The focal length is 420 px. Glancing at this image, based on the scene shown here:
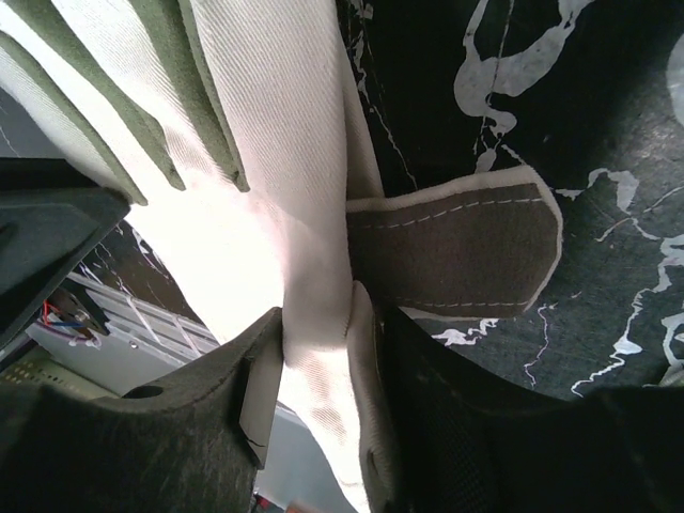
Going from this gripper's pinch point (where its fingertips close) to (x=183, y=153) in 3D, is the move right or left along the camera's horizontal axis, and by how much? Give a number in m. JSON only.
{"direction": "left", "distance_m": 0.045}

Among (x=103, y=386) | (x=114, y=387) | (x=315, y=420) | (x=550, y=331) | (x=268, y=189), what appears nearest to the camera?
(x=268, y=189)

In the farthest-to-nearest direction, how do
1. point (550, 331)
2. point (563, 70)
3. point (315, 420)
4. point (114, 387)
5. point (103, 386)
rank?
point (103, 386), point (114, 387), point (315, 420), point (550, 331), point (563, 70)

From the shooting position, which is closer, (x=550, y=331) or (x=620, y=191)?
(x=620, y=191)

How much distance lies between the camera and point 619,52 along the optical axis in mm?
79

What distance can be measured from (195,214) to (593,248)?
5.00 inches

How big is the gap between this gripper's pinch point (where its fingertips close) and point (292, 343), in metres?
0.021

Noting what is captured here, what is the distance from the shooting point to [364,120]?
112mm

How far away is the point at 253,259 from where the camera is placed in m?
0.156

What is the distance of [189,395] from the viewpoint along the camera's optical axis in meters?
0.071

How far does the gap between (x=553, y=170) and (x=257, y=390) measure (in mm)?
86

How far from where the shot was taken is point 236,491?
74 mm

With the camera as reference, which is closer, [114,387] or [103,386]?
[114,387]

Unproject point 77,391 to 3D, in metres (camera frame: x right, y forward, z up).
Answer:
(-0.437, 0.683, -0.215)

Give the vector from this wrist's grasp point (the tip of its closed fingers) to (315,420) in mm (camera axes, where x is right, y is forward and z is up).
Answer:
(-8, 11, -41)

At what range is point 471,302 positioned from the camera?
0.124 metres

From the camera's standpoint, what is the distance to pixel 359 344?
120mm

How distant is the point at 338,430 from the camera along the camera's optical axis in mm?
161

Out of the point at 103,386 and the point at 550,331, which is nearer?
the point at 550,331

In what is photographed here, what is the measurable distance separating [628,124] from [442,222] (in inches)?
1.82

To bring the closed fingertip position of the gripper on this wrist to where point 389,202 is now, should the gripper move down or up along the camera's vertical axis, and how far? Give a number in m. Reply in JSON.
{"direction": "up", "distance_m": 0.036}

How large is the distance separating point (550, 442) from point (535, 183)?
0.077 metres

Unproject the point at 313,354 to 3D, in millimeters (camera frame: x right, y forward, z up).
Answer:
(-9, 133, -30)

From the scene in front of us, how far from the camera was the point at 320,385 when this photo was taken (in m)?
0.145

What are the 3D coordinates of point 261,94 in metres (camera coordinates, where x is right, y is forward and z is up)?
(-0.018, 0.095, 0.038)
